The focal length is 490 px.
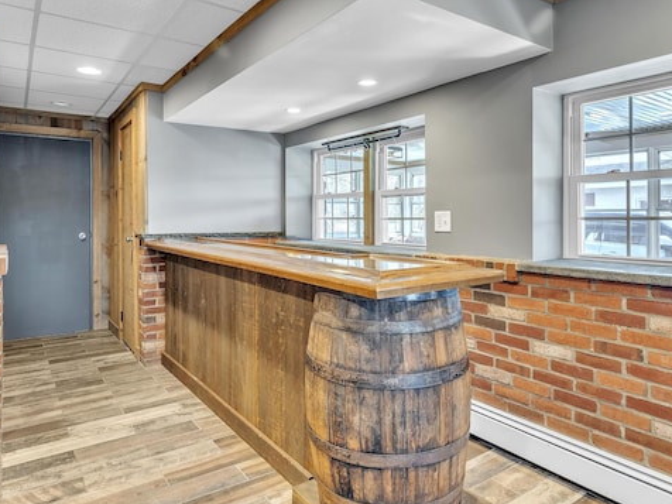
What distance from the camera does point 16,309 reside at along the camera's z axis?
4.75 metres

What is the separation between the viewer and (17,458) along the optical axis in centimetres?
240

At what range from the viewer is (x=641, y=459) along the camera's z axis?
197cm

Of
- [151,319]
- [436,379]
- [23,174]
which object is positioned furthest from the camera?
[23,174]

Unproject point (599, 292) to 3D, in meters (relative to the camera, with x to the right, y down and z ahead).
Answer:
(1.14, 0.18, 2.10)

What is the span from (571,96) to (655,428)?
162 centimetres

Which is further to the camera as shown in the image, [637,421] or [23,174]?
[23,174]

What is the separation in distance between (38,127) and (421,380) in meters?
4.72

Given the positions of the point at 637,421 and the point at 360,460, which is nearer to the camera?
the point at 360,460

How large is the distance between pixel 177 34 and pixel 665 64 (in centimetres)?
247

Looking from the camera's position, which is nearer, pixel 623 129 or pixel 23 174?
pixel 623 129

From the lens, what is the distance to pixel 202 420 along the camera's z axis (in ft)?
9.31

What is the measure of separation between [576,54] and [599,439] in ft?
5.71

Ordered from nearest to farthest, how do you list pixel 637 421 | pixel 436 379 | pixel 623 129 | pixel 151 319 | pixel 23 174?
pixel 436 379, pixel 637 421, pixel 623 129, pixel 151 319, pixel 23 174

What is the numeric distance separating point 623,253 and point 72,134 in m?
4.87

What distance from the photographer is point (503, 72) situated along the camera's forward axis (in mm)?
2570

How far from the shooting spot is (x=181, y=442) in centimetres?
256

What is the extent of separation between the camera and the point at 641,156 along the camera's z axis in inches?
90.0

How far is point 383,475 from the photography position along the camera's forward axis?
60.9 inches

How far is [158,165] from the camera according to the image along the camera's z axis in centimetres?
394

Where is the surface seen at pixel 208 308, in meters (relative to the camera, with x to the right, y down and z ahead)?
(-0.78, 0.34, 3.00)

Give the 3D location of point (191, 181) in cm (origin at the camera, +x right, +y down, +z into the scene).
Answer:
(-122, -60, 412)

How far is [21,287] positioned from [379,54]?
13.9 ft
